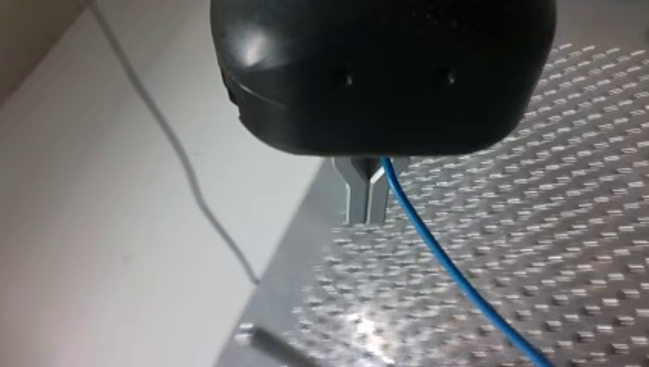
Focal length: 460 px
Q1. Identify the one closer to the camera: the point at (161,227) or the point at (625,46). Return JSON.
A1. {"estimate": "point at (625,46)"}

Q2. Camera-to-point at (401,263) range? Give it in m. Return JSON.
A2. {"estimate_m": 0.38}

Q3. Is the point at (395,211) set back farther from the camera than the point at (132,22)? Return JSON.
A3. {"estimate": false}

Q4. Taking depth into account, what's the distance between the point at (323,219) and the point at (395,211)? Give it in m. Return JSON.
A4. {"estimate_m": 0.07}

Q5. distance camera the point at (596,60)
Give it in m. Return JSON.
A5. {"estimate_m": 0.43}

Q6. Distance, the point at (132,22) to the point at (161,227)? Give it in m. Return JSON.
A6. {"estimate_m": 0.41}

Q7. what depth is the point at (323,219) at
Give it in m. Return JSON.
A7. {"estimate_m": 0.43}

